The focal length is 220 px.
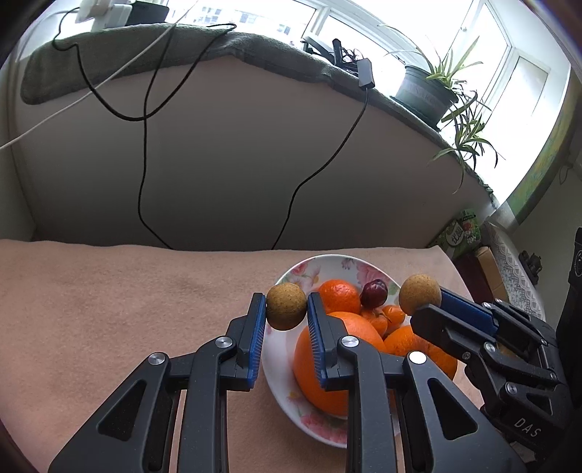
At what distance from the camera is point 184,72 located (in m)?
0.172

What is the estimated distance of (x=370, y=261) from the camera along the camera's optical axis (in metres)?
0.281

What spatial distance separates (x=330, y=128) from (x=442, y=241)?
70.0cm

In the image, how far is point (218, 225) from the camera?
36.4 centimetres

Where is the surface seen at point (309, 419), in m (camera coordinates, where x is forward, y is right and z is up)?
(0.110, 0.015, -0.115)

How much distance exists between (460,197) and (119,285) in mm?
850

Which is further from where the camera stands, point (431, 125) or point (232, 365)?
point (431, 125)

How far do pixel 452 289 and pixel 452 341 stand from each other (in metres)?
0.337

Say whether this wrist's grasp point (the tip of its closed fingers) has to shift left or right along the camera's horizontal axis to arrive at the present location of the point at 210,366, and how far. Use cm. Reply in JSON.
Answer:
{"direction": "left", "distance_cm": 2.5}

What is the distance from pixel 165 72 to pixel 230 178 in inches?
6.89

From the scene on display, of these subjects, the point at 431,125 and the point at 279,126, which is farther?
the point at 431,125

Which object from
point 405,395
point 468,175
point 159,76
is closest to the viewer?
point 405,395

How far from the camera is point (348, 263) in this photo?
0.712 ft

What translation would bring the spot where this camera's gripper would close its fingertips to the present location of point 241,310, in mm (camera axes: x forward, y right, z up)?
(46, -37, -22)

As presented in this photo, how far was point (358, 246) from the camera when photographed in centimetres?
57.5

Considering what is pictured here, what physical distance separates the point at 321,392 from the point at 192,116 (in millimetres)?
292

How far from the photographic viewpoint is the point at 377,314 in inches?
7.07

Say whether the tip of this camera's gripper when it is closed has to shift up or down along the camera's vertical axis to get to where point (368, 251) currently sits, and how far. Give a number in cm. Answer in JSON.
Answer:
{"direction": "up", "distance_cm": 2.2}

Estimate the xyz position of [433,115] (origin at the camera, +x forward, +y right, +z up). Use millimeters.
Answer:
(355, 323, 278)

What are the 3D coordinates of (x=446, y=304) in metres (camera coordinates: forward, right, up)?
(0.108, 0.098, -0.039)

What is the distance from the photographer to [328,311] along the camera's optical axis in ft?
0.556

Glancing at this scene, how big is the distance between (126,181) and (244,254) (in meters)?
0.204

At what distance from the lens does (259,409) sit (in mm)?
126

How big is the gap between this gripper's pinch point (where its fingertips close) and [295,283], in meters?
0.053

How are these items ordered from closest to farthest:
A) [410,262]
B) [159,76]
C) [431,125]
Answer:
1. [159,76]
2. [410,262]
3. [431,125]

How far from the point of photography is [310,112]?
261 mm

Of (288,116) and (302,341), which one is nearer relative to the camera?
(302,341)
